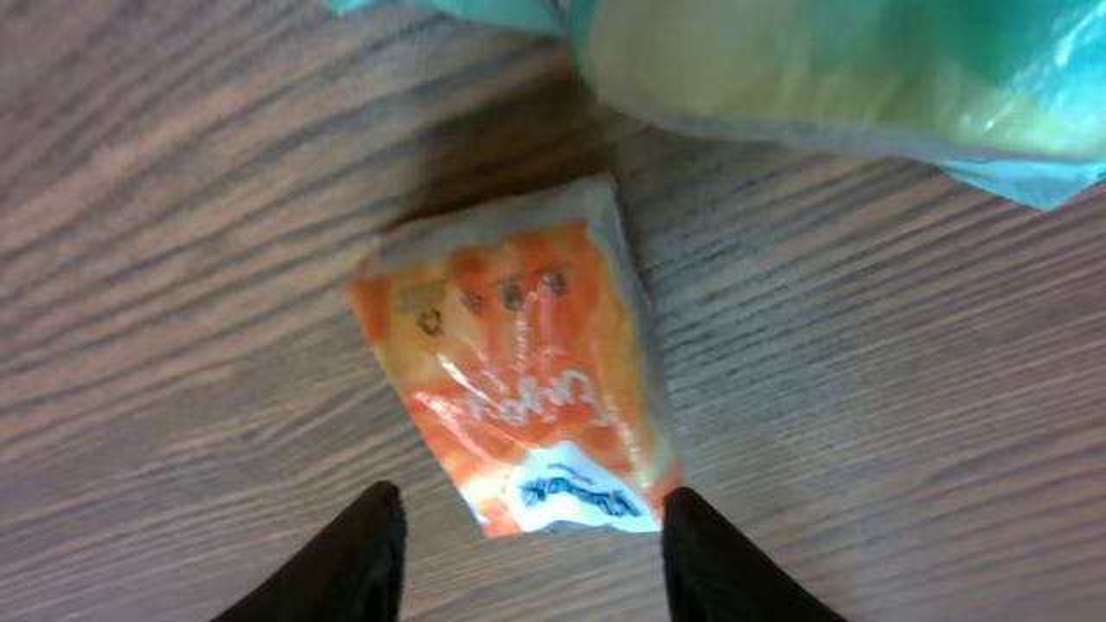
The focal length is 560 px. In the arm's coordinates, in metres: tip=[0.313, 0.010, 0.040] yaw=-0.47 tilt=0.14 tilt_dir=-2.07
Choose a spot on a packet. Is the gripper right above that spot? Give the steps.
Packet: at (496, 294)
Where the gripper would land: (548, 433)
Gap right in the image ≈ -0.009 m
Gap up in the image ≈ 0.031 m
Image right, in the arm's axes = (cos(yaw), sin(yaw)) = (cos(-0.47), sin(-0.47)) = (0.892, -0.453)
Image up, in the arm's axes = (-sin(yaw), cos(yaw)) = (0.453, 0.892)
Move = gap right × image right + gap up × image up = -0.009 × (0.892, -0.453) + 0.031 × (0.453, 0.892) = (0.006, 0.032) m
New position = tip + move = (0.313, 0.010) + (0.006, 0.032) = (0.319, 0.042) m
Length of the move = √(0.006² + 0.032²) = 0.033 m
Lined up (within 0.02 m)? 0.033 ≥ 0.02, so no
